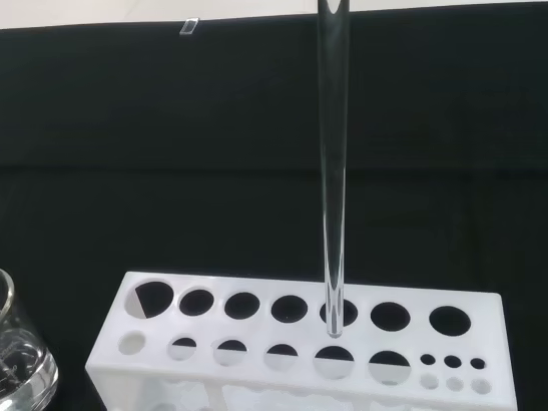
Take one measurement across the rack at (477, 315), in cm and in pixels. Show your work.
True size ~ 22.4 cm
Edge pixels: (95, 341), (507, 341)
Size in pixels = 507 - 95 = 412 px
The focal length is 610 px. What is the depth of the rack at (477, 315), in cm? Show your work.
Depth = focal length * true size / size in pixels = 610 * 22.4 / 412 = 33.2 cm
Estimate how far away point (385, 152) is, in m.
0.594
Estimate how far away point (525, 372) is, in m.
0.401
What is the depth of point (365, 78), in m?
0.703
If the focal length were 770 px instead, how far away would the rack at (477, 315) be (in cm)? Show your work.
Depth = focal length * true size / size in pixels = 770 * 22.4 / 412 = 41.9 cm
